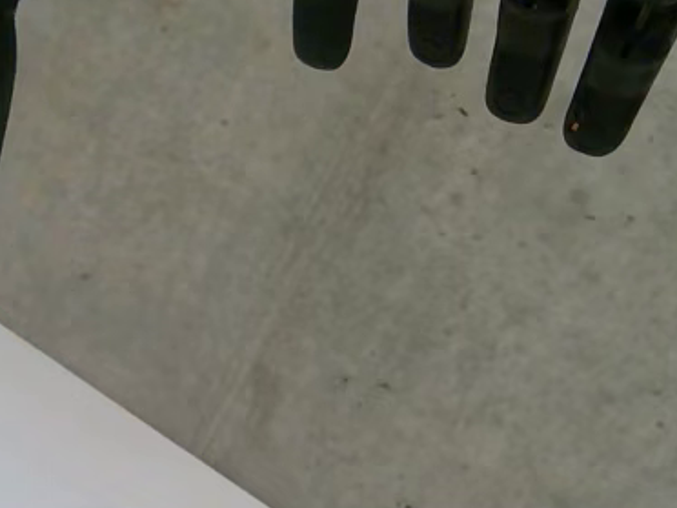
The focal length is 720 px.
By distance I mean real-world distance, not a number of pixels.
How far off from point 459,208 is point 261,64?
246 millimetres

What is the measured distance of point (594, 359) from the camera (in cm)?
63.4

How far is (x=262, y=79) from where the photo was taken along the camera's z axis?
0.73 m

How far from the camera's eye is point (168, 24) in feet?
2.50

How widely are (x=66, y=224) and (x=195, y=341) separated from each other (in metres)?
0.20

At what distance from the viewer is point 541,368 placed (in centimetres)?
64.5

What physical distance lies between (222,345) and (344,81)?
0.29 m

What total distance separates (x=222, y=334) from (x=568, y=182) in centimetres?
36.0

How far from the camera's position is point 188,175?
0.75m

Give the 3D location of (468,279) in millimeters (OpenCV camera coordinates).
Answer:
(119, 24, 666)

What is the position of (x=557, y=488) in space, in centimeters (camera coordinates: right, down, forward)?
(19.6, 21.0, 63.6)

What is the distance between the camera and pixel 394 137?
2.270 feet

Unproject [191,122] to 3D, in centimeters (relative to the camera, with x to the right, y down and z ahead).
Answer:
(-15.2, -13.5, 74.8)

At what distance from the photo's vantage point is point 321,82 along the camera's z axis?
713mm

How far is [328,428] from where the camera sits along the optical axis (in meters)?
0.69

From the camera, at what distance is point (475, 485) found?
0.66 m

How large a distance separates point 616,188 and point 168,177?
0.43m
